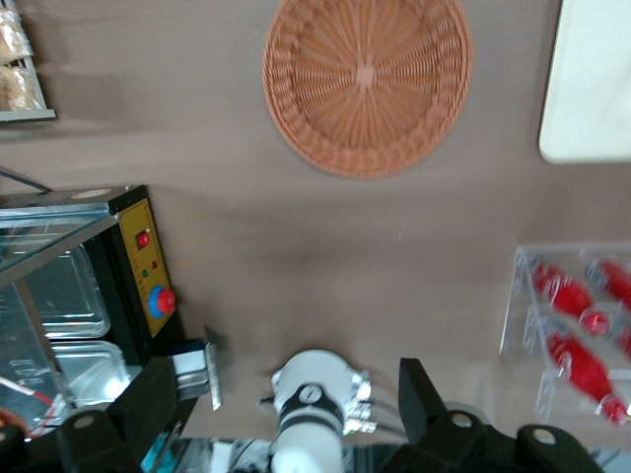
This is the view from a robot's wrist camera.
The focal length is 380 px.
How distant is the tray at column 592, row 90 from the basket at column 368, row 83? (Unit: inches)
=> about 13.1 in
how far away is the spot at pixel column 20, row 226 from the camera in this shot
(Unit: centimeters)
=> about 59.9 cm
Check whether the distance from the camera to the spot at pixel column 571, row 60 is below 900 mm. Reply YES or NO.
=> YES
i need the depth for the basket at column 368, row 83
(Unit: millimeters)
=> about 584 mm
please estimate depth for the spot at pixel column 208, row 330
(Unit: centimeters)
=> about 78.2 cm
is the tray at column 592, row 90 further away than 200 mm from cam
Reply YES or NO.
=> YES
